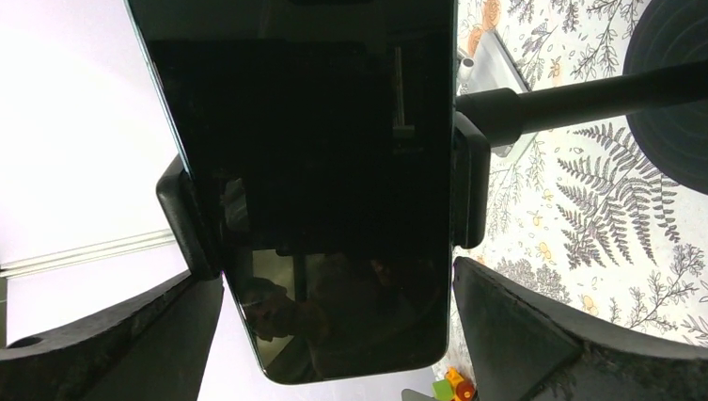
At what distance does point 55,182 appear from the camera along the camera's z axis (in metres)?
0.728

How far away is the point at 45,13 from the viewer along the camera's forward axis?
0.484 m

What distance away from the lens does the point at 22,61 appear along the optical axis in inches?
20.69

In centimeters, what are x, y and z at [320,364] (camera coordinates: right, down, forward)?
(-1.2, 5.8, 14.1)

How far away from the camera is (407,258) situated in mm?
119

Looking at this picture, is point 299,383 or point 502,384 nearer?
point 502,384

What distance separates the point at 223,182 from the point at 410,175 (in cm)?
4.8

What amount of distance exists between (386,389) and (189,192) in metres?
0.918

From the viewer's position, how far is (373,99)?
95 millimetres

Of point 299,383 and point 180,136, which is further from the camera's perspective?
point 299,383

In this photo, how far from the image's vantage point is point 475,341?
0.124 metres

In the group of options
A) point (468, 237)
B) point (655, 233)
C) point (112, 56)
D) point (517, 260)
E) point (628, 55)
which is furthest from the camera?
point (112, 56)

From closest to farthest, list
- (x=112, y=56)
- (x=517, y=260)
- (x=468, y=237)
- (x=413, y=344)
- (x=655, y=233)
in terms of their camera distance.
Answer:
(x=468, y=237) < (x=413, y=344) < (x=655, y=233) < (x=517, y=260) < (x=112, y=56)

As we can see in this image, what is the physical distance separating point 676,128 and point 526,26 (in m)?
0.164

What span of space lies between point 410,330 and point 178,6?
0.113 meters

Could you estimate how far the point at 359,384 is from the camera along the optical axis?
90.8 centimetres

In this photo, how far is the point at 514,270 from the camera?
42.0 centimetres

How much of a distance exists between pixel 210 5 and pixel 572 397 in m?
0.102

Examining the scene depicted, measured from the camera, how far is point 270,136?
9.7 cm

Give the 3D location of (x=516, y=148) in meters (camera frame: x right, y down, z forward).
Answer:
(0.147, -0.047, 0.374)

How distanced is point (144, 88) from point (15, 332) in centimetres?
67.8

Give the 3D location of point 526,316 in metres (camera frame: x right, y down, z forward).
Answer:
(0.038, 0.026, 0.091)

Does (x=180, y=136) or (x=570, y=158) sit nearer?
(x=180, y=136)
